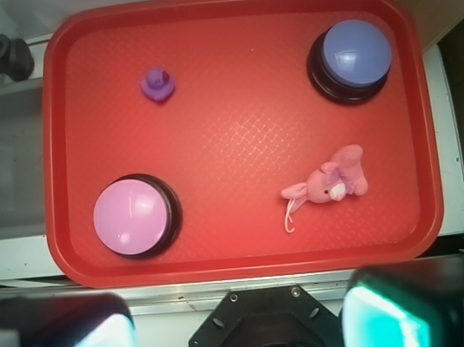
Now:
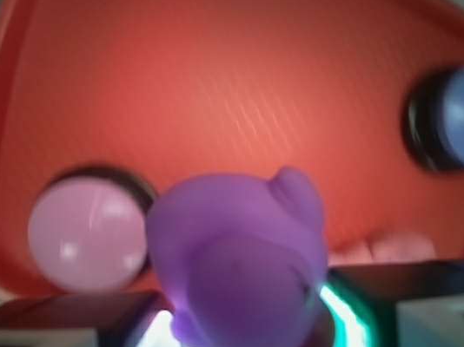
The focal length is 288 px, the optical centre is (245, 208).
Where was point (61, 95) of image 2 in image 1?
[97, 146]
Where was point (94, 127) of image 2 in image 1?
[120, 157]
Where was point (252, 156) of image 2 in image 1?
[220, 140]
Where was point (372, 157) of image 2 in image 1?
[301, 112]
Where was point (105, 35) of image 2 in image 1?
[112, 105]
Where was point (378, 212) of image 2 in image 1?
[323, 146]
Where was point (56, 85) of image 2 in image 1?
[93, 141]
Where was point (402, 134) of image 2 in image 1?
[317, 90]
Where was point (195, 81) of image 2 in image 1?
[170, 110]
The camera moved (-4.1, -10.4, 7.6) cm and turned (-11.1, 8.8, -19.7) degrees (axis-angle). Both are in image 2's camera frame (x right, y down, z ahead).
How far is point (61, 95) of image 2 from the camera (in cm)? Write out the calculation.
Same point in image 1: (97, 146)
Lens distortion: too large to triangulate
Depth ≈ 17.9 cm
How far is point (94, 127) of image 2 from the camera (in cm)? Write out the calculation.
Same point in image 1: (120, 157)
Lens distortion: small
Without the rotation = (120, 157) rotated by (11.1, -8.8, 19.7) degrees = (92, 36)
Disparity in y = 36 - 127 = -91 px
Pixels from centre = 36 - 208 = -172 px
Depth = (focal length × move down - pixels from centre × move ahead) / disparity = (288 × (-10.4) - (-172) × 7.6) / (-91) = (-2995.2 - (-1307.2)) / (-91) = -1688 / (-91) = 18.5 cm
